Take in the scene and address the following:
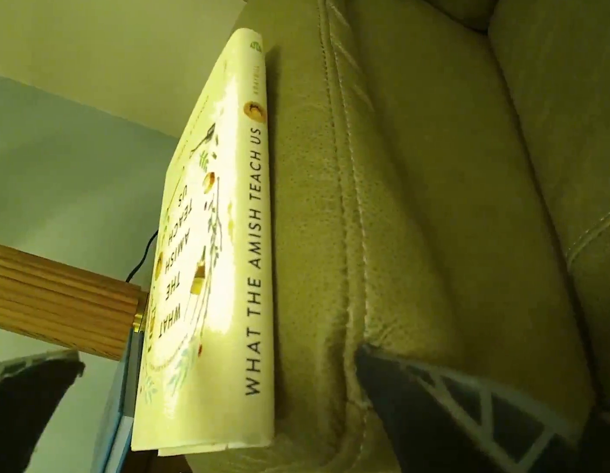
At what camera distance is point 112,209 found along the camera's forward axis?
110.1 cm

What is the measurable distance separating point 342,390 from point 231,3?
109.4 centimetres

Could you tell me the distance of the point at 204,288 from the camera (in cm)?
15.3

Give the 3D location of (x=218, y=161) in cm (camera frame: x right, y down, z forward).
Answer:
(-3.5, -3.3, 17.7)

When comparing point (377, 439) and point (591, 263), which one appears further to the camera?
point (591, 263)

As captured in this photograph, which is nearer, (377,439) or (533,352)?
(377,439)

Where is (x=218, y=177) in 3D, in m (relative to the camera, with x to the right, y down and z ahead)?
(-0.034, -0.025, 0.172)

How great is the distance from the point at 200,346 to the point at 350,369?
0.053 m

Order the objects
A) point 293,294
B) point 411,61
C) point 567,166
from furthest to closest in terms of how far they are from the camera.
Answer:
1. point 411,61
2. point 567,166
3. point 293,294

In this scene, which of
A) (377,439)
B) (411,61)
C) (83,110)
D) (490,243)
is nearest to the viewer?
(377,439)

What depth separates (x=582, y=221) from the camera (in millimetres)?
219

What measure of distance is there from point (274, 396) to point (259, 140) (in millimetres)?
100

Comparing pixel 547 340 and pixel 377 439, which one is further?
pixel 547 340

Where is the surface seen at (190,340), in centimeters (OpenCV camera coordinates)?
(-4.1, 3.9, 15.1)

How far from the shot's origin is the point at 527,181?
267 millimetres

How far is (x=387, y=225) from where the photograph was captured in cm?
14.5

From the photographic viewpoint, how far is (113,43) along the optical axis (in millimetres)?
1080

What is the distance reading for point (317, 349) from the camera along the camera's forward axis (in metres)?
0.125

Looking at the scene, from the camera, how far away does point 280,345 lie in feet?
0.438

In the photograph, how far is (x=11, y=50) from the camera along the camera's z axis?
3.535ft

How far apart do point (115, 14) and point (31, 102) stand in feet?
1.367

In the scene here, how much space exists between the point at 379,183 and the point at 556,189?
0.150 m

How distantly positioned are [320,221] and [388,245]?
0.076 feet
